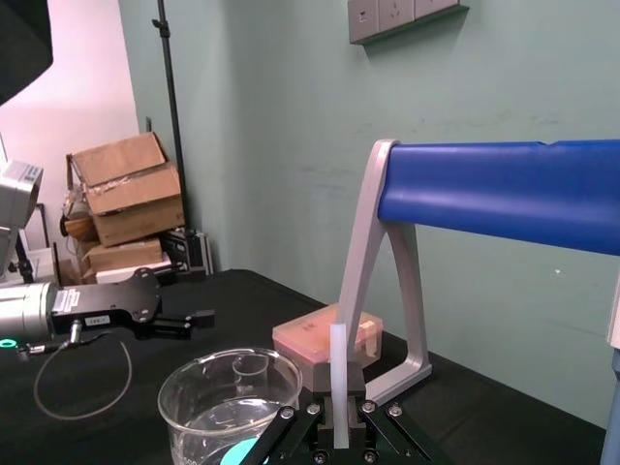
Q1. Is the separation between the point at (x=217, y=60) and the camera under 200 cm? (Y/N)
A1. Y

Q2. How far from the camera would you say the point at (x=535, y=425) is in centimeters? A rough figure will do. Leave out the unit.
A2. 37

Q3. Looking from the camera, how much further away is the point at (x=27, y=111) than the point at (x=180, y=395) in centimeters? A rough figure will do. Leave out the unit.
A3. 182

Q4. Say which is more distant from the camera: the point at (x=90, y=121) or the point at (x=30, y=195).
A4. point at (x=90, y=121)

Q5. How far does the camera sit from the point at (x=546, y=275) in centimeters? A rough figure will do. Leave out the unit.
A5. 63

